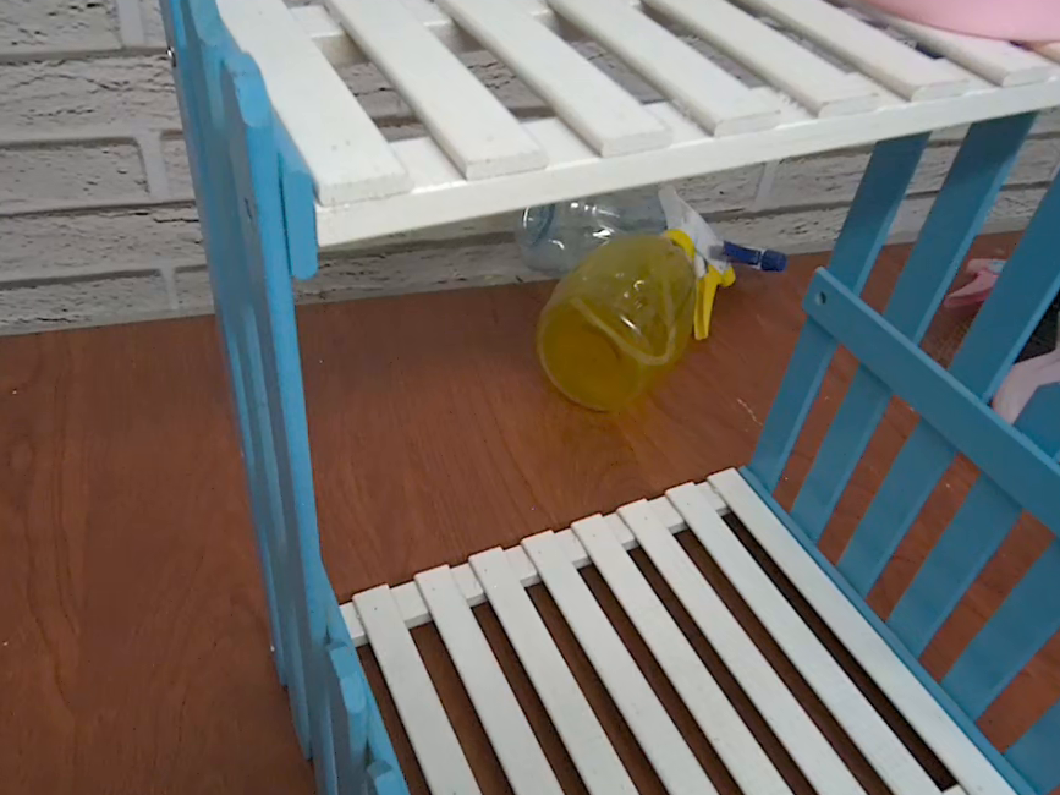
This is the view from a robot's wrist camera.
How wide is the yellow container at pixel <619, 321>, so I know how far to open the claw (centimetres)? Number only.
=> 11.9
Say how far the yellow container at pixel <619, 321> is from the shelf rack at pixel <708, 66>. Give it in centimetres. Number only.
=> 31.5
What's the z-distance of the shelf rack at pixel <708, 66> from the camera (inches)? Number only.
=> 8.1
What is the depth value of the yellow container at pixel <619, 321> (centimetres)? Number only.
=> 52.0
